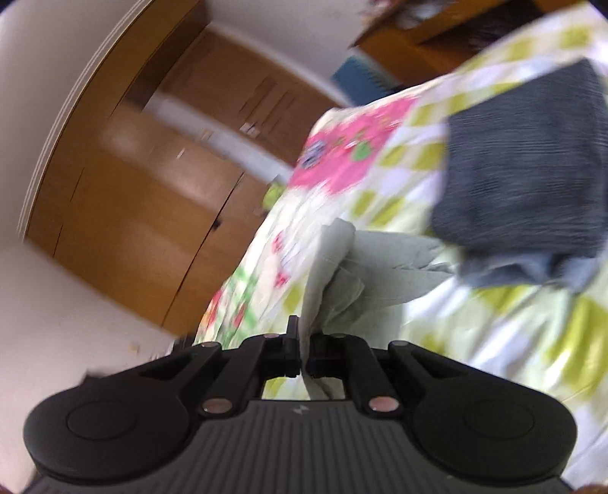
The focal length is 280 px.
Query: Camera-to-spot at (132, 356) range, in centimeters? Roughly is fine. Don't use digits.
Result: one hundred eighty-five centimetres
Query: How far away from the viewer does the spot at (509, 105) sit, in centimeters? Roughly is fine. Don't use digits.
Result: nineteen centimetres
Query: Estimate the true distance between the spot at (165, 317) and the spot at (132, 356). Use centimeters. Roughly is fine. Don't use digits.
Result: fifty-six centimetres
